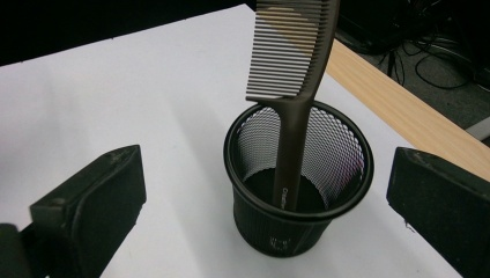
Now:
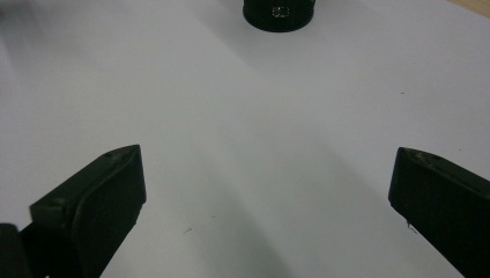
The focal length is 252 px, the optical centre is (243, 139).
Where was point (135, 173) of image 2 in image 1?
on the gripper
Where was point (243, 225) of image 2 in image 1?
out of view
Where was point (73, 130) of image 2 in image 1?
out of view
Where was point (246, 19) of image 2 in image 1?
[237, 224]
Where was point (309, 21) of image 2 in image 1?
[319, 240]
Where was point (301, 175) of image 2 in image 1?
out of view
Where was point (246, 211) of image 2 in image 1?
out of view
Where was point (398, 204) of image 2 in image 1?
on the gripper
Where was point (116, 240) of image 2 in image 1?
on the gripper
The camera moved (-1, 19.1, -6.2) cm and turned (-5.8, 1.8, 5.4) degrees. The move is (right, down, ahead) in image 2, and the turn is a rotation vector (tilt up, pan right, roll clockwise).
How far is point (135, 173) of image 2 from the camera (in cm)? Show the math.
Same point in image 1: it moves with the camera, so can't triangulate
Depth ≈ 8.0 cm
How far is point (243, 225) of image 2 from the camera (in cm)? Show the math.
Same point in image 1: out of view, so can't triangulate
Depth ≈ 17.0 cm
